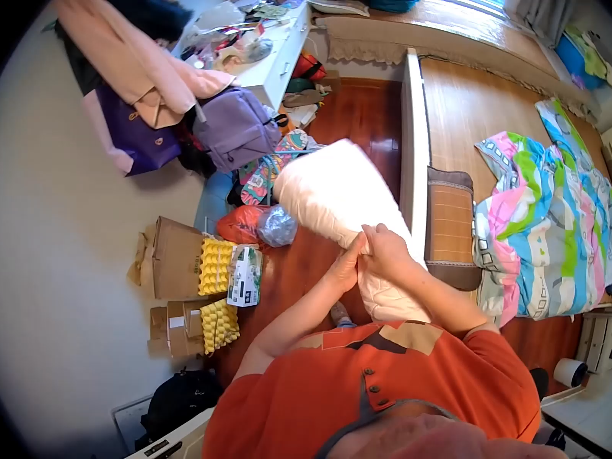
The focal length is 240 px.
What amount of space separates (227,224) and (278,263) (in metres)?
0.385

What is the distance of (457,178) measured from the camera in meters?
0.842

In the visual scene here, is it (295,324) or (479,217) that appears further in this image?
(479,217)

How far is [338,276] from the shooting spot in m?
0.447

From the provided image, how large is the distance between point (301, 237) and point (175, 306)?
0.816m

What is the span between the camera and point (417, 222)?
816mm

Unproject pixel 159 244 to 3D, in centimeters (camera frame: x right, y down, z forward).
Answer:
(-61.2, 5.8, 84.0)

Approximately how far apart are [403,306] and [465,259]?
0.549m

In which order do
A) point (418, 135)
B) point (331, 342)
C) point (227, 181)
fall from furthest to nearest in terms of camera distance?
point (227, 181)
point (418, 135)
point (331, 342)

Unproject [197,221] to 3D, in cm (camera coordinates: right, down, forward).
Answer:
(-60.8, -4.8, 122.5)

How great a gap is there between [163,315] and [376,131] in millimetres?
1659

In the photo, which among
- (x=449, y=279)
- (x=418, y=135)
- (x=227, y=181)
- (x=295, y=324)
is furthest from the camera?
(x=227, y=181)

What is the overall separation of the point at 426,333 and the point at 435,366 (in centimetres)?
7.2

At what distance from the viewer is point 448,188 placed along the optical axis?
80.3cm

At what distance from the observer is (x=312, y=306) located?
44.0cm

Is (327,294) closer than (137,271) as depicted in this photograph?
Yes

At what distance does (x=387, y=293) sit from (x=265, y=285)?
1.091 metres

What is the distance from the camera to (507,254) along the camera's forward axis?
633 mm

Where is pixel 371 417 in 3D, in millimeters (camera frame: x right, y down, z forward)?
(62, 188, 173)

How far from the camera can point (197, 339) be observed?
3.616 ft

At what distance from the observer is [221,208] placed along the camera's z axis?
1372 millimetres

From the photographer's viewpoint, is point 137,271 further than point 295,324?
Yes

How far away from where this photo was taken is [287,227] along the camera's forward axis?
1.321 m
